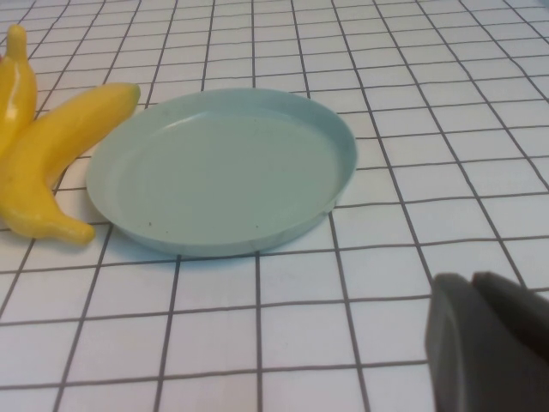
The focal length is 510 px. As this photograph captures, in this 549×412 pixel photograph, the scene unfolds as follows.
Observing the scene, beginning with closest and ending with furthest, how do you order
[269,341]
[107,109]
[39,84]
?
[269,341], [107,109], [39,84]

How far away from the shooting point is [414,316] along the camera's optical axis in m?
0.276

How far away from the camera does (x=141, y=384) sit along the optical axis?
0.816 ft

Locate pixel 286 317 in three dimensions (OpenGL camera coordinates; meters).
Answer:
(0.010, -0.057, -0.277)

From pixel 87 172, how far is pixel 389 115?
24.3 cm

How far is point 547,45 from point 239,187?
0.378 m

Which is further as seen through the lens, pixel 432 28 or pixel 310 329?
pixel 432 28

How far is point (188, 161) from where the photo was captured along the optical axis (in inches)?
15.03

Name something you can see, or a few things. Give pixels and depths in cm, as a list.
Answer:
- blue-green plate [219, 167]: 37.6 cm
- banana [56, 154]: 35.7 cm

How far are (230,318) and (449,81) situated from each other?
1.050 ft

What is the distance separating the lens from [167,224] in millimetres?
331

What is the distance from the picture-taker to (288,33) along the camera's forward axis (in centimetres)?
56.0

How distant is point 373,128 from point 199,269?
0.644 feet

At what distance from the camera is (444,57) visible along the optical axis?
0.508 m

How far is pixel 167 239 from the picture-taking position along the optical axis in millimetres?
298

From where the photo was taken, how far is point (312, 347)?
0.263 meters

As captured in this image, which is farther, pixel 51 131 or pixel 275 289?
pixel 51 131

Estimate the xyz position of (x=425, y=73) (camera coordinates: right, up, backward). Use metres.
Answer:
(0.147, 0.129, -0.485)
